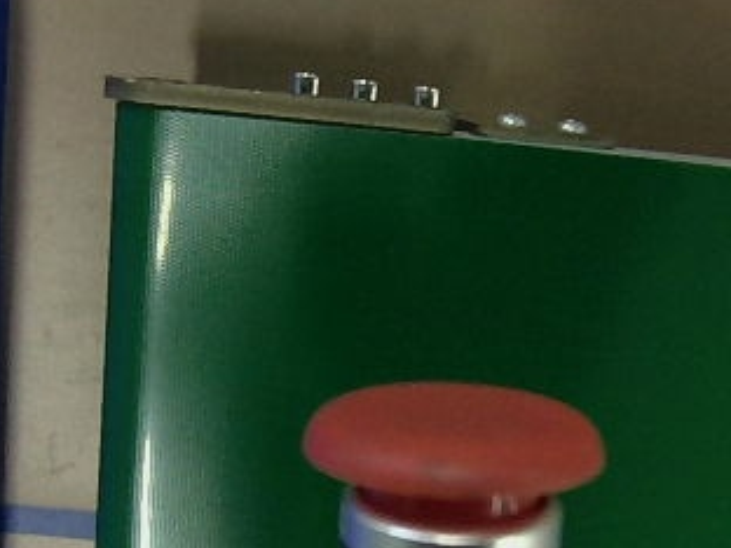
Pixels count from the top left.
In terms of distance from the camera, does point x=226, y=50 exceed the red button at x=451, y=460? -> yes
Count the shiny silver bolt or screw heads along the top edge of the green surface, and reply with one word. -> Five
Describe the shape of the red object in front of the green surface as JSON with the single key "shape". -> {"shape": "mushroom-shaped"}
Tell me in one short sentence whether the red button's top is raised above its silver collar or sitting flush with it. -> The red button's top is raised above its silver collar.
